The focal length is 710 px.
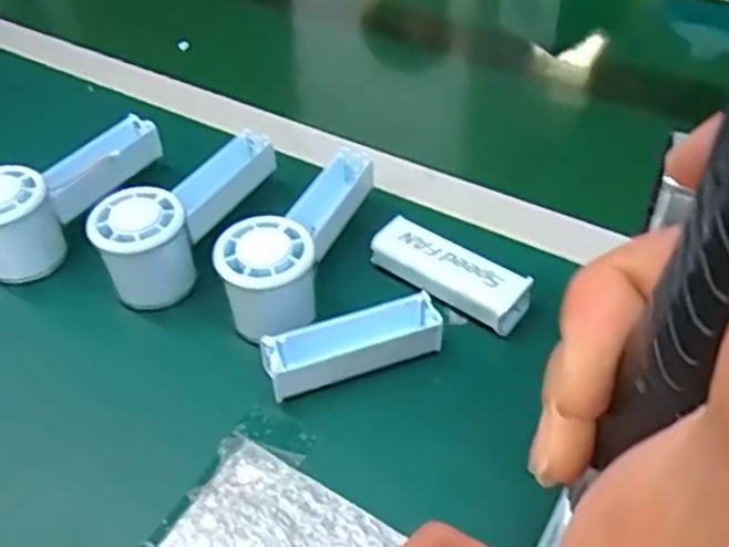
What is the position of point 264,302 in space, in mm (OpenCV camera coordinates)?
(-61, 18, 434)

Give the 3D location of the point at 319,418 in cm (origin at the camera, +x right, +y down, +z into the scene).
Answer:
(-2.6, 8.4, 41.5)

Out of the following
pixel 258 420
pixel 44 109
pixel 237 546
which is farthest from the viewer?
pixel 44 109

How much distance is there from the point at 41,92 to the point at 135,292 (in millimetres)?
584

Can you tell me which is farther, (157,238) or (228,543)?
(157,238)

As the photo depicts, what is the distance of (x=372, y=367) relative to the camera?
41.6 centimetres

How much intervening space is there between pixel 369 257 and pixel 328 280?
3.2cm

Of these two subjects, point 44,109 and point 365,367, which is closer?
point 365,367

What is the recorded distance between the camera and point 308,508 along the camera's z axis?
1.179 feet

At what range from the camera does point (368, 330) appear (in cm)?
41.2

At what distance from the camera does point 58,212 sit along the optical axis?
1.590ft

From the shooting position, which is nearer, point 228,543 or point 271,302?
point 228,543

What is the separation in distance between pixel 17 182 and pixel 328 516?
0.292m

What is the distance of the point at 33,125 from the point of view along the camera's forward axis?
3.255 feet

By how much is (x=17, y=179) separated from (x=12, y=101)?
21.70 inches

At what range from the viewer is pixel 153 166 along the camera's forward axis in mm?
550

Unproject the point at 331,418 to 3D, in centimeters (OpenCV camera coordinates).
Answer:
(-1.9, 8.5, 41.8)

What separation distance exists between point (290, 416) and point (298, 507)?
6.2 cm

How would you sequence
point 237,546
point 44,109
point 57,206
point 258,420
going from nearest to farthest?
point 237,546 < point 258,420 < point 57,206 < point 44,109

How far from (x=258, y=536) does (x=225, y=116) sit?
1.266 feet

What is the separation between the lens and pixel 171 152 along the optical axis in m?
0.560

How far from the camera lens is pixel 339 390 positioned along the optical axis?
0.415 m

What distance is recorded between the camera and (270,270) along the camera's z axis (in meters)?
0.399
